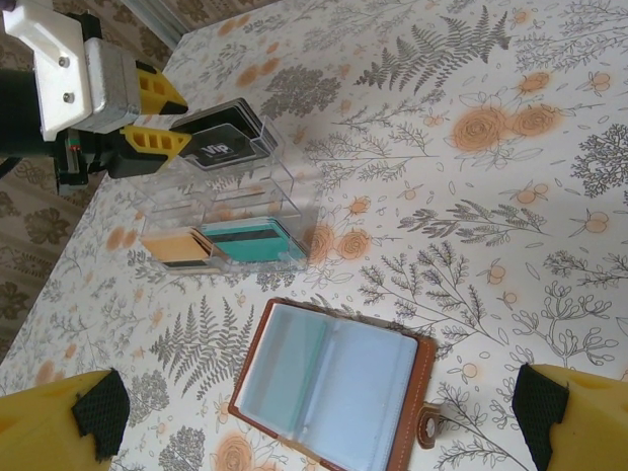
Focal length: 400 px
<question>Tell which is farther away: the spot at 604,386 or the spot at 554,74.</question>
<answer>the spot at 554,74</answer>
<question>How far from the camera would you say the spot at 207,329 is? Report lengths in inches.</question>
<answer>about 15.7 inches</answer>
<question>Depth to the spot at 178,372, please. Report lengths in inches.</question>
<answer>about 15.5 inches</answer>
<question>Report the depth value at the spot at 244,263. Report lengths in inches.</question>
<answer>about 15.8 inches</answer>
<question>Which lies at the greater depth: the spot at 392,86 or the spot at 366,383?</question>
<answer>the spot at 392,86</answer>
